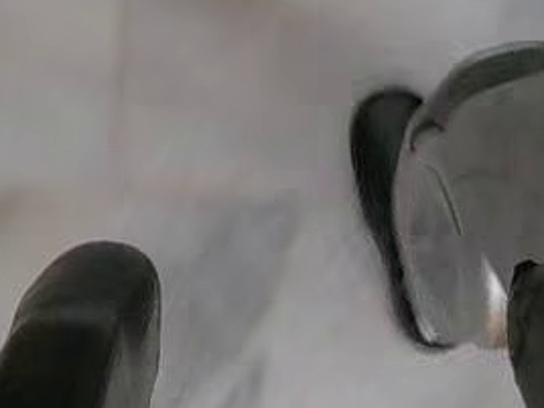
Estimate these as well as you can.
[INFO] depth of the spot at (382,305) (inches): 24.5
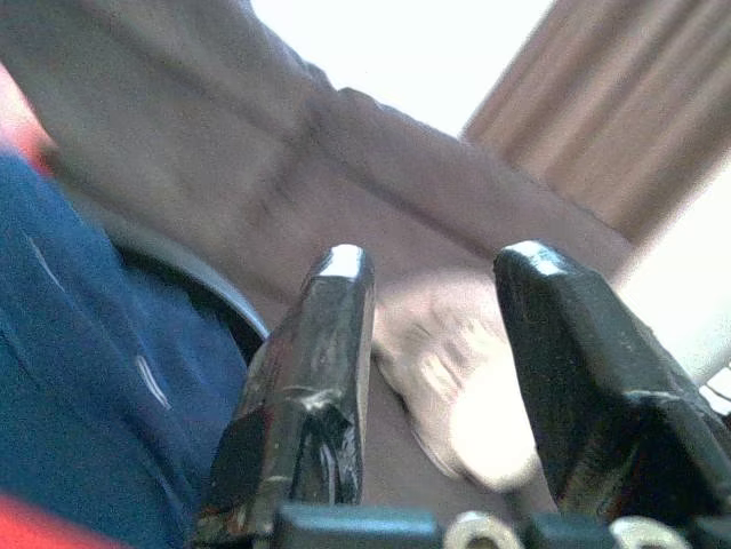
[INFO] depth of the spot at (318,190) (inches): 36.7
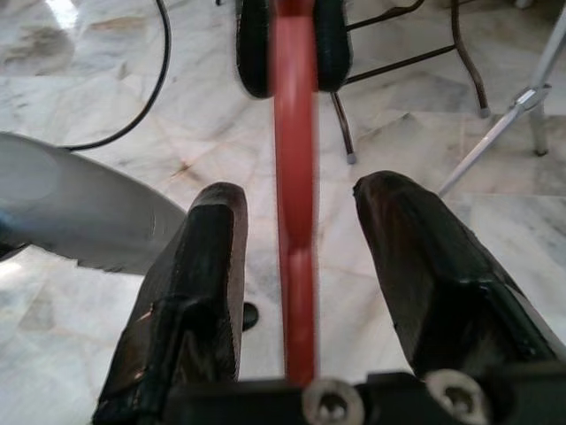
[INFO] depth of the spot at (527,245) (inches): 35.0
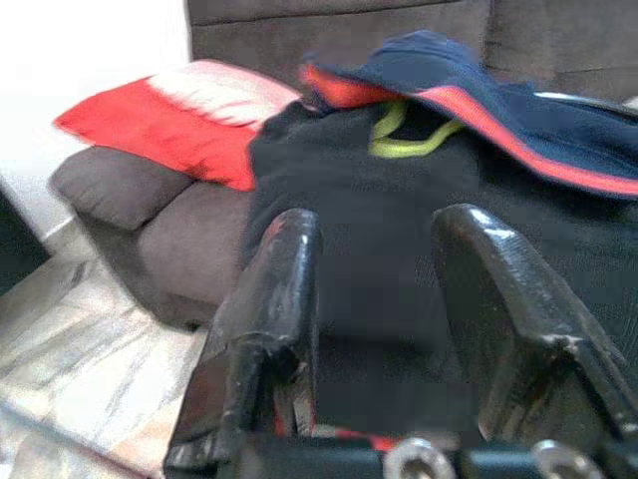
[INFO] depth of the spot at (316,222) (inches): 3.6
